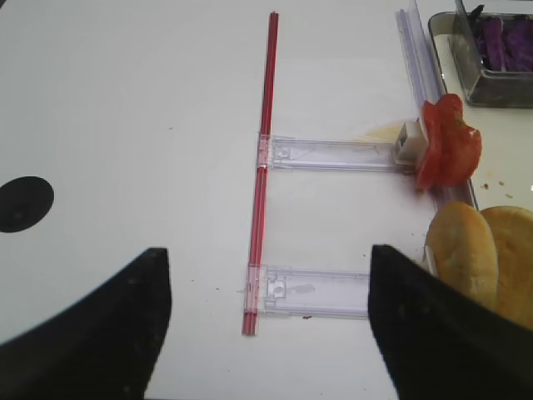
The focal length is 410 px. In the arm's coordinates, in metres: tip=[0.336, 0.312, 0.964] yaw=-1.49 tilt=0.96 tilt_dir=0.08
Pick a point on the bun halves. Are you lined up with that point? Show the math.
Bun halves: at (483, 262)
Spot straight below the gripper: (268, 379)
Gap right in the image ≈ 0.125 m
Gap up in the image ≈ 0.048 m
Image right, in the arm's axes = (cos(yaw), sin(yaw)) = (cos(-1.49), sin(-1.49)) = (0.081, -0.997)
Image up, in the arm's axes = (-sin(yaw), cos(yaw)) = (0.997, 0.081)
Move = gap right × image right + gap up × image up = 0.125 × (0.081, -0.997) + 0.048 × (0.997, 0.081) = (0.058, -0.121) m
Goal = tip + move = (0.336, 0.312) + (0.058, -0.121) = (0.394, 0.191) m
Length of the move = √(0.058² + (-0.121)²) = 0.134 m
Lined up (within 0.02 m)? 0.134 ≥ 0.02, so no
